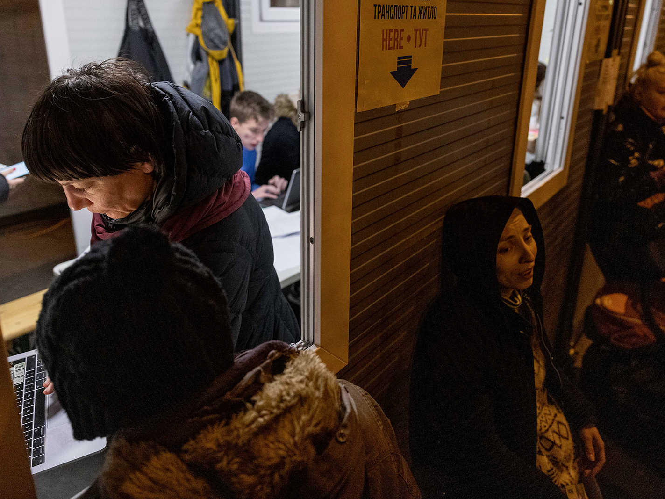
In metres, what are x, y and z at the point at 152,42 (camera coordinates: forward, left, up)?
(4.31, 1.49, 1.71)

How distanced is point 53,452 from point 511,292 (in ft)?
5.09

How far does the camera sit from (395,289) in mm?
1942

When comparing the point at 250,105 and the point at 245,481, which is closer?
the point at 245,481

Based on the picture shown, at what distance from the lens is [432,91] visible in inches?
71.5

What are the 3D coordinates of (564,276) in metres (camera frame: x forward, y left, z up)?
(3.94, -1.75, -0.20)

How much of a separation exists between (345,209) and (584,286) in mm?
2924

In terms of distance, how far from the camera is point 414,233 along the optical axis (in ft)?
6.46

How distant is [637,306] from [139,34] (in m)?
4.05

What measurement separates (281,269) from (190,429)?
1922 millimetres

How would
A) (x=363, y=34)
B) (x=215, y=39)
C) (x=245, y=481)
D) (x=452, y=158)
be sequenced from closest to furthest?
(x=245, y=481) < (x=363, y=34) < (x=452, y=158) < (x=215, y=39)

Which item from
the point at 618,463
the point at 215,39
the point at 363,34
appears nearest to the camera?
the point at 363,34

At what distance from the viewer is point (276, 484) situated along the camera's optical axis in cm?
80

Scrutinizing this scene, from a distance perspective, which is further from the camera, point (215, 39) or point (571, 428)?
point (215, 39)

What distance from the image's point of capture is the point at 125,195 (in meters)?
1.19

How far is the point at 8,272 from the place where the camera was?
3404 mm

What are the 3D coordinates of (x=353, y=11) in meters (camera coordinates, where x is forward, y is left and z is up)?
(1.36, -0.05, 0.62)

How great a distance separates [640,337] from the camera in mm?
2751

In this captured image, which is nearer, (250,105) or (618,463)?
(618,463)

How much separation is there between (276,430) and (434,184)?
142 centimetres

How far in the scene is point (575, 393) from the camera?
2.04 meters

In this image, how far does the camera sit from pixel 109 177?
1.13m

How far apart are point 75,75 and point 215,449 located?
82 cm
